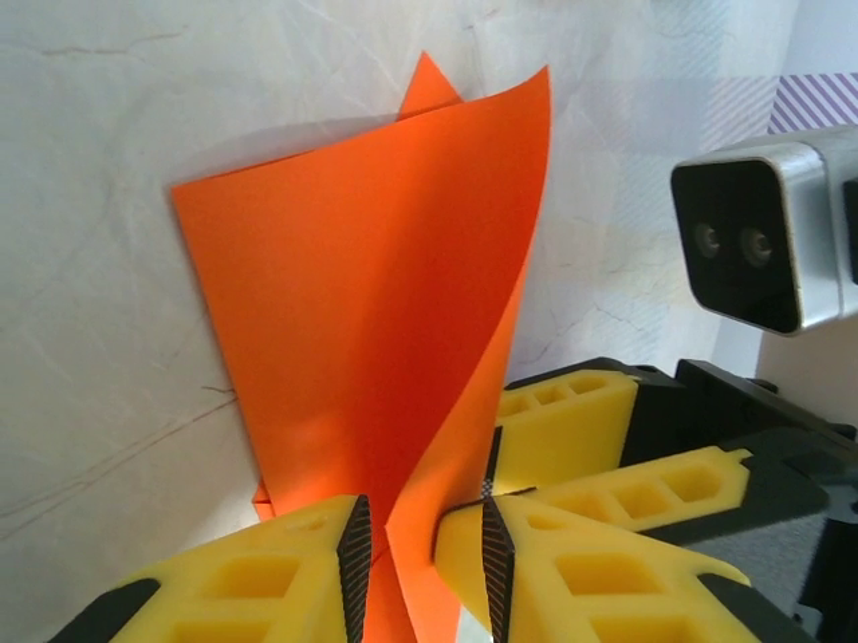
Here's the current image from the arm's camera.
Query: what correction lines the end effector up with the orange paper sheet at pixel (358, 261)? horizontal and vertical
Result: 1.3 cm to the left and 3.9 cm up
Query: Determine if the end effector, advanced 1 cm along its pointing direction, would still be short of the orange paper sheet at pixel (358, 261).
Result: yes
